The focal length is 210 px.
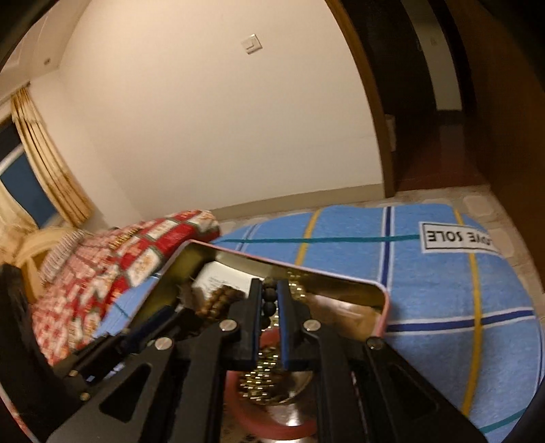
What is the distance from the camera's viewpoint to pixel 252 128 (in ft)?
3.582

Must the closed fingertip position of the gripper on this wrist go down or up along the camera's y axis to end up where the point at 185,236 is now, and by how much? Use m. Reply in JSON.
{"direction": "up", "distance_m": 0.029}

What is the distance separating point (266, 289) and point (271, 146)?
3.804 feet

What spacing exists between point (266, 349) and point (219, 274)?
0.392 feet

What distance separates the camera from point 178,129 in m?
1.208

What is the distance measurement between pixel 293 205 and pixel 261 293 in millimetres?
1333

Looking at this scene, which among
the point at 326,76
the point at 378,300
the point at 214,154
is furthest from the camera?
the point at 214,154

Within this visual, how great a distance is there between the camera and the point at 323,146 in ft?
3.441

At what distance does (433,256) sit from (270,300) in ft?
0.436

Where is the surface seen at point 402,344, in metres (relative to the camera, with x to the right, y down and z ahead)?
(0.089, 0.073, 0.101)

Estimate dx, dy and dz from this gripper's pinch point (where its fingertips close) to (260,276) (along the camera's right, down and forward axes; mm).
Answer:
(-7, 5, 66)

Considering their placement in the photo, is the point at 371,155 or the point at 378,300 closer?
the point at 378,300

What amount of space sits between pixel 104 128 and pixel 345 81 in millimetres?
1986

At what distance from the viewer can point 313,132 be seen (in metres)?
1.008

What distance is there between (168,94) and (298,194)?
110.6 cm

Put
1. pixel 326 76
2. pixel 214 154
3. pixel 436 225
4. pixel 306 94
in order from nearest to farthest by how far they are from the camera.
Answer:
pixel 436 225 < pixel 326 76 < pixel 306 94 < pixel 214 154

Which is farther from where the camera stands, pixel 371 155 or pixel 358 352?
pixel 371 155

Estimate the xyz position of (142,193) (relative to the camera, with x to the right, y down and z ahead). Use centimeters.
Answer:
(-125.5, -39.7, 181.6)

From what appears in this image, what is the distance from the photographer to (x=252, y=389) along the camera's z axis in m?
0.103

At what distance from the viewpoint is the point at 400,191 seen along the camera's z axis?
3.720ft

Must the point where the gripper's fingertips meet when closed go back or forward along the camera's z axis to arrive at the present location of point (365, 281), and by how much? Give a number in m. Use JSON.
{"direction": "back", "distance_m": 0.023}

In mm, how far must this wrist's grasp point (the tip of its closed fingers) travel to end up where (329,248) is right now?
82

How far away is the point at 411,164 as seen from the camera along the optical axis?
4.190 feet

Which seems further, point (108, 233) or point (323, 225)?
point (108, 233)

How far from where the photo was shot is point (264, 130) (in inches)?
42.58

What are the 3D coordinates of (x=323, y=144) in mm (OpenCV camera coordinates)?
(309, -483, 1040)

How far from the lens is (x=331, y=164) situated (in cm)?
111.2
